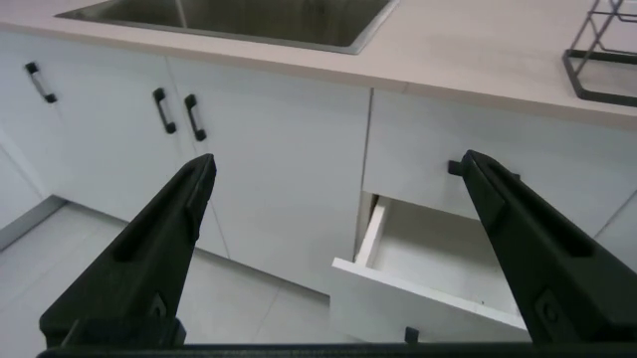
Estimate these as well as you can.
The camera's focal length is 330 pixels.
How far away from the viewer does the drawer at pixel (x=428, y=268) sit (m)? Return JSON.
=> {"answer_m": 0.668}
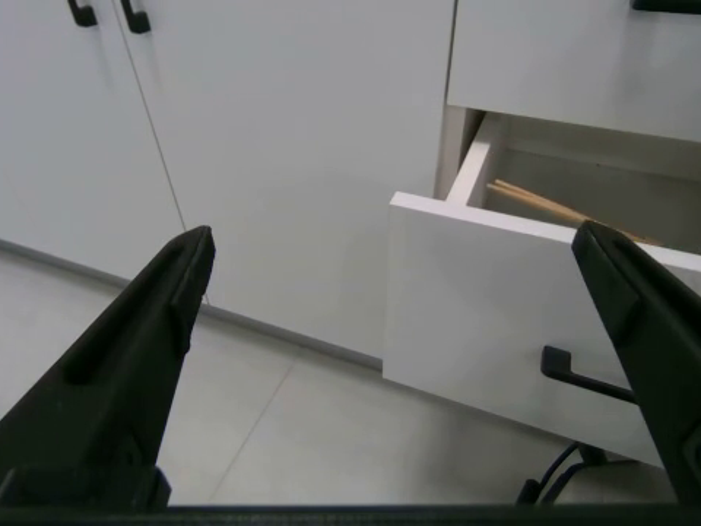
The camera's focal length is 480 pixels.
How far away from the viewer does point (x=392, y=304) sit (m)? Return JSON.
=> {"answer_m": 0.389}
